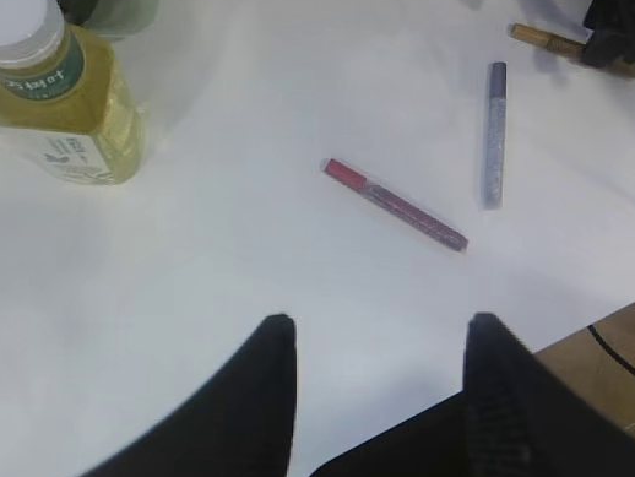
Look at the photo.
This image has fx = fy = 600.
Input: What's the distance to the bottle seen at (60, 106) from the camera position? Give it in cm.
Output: 30.7 cm
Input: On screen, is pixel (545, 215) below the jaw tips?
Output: no
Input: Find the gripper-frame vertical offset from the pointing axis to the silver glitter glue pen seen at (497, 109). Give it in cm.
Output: down 4.4 cm
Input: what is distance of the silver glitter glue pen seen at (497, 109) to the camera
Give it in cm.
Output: 51.8 cm
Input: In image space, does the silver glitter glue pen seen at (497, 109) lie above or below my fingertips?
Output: above
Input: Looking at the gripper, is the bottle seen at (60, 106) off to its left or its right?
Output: left
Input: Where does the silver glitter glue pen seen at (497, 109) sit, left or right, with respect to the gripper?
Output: right
